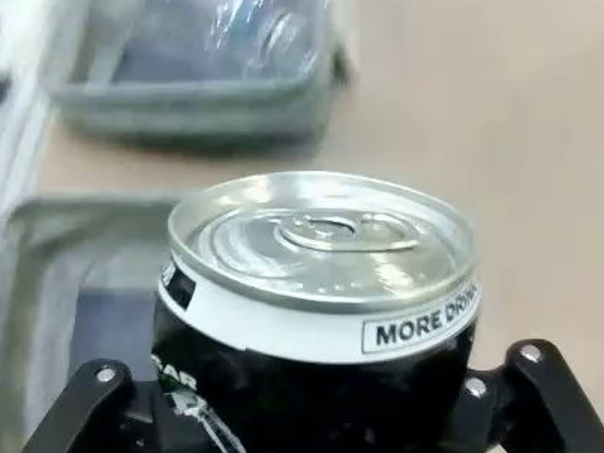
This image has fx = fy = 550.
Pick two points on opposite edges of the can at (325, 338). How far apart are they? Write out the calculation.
Real size ≈ 5.9 cm
Edge pixels: (155, 329), (471, 346)
Size in the image = sqrt((471 - 155)^2 + (346 - 329)^2) = 316 px
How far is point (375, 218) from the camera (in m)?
0.112
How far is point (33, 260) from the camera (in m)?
0.353
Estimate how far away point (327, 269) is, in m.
0.094
